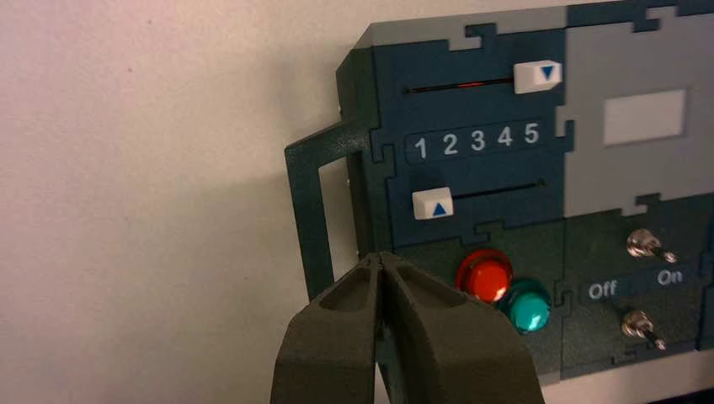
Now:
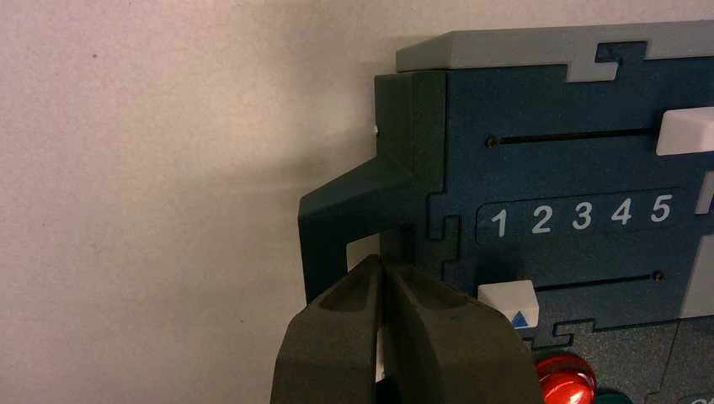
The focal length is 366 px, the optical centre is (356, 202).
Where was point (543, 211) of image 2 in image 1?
[450, 138]
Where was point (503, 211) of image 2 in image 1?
[422, 139]
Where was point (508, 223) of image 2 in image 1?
[427, 148]
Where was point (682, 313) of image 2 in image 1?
[566, 213]
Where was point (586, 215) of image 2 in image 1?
[480, 139]
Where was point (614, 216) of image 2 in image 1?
[499, 140]
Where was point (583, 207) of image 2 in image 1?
[477, 134]
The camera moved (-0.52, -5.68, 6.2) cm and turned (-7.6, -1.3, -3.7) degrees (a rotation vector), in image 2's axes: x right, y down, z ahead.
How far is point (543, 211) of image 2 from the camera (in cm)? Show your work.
Match in image 1: (450, 138)
Lens distortion: small
Without the rotation = (450, 138) rotated by (7.6, 1.3, 3.7) degrees = (468, 93)
Shift in y = 93 − 211 = -118 px
Pixels from centre = 93 − 202 = -109 px
Depth = (focal length × move down − pixels from centre × move ahead) / shift = (366 × (-5.68) − (-109) × 6.2) / (-118) = (-2078.88 − (-675.8)) / (-118) = -1403.08 / (-118) = 11.9 cm
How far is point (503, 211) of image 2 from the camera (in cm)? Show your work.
Match in image 1: (422, 139)
Lens distortion: small
Without the rotation = (422, 139) rotated by (7.6, 1.3, 3.7) degrees = (439, 92)
Shift in y = 92 − 211 = -119 px
Pixels from centre = 92 − 202 = -110 px
Depth = (focal length × move down − pixels from centre × move ahead) / shift = (366 × (-5.68) − (-110) × 6.2) / (-119) = (-2078.88 − (-682)) / (-119) = -1396.88 / (-119) = 11.7 cm
